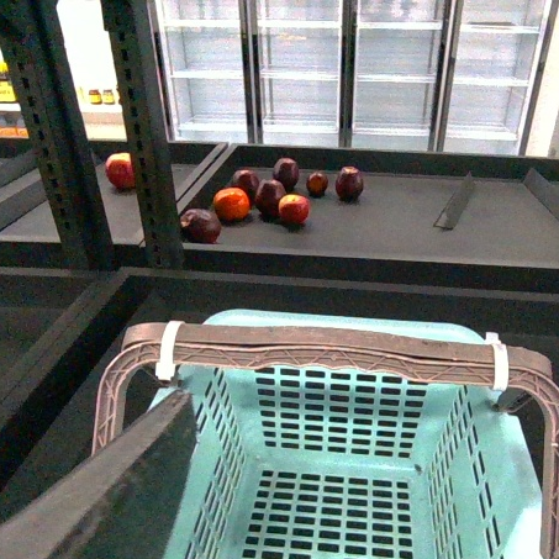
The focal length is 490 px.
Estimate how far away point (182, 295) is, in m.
0.847
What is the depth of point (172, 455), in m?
0.088
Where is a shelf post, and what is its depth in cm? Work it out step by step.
Location: (144, 117)
Edge pixels: (127, 136), (165, 130)
Span in pixels = √((165 - 127)² + (136 - 130)²) = 38 px
True span ≈ 5.9 cm
Depth = focal length × true span / span in pixels = 490 × 5.9 / 38 = 76.1 cm
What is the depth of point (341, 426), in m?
0.567
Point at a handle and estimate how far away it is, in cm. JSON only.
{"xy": [252, 348], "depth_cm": 29.5}
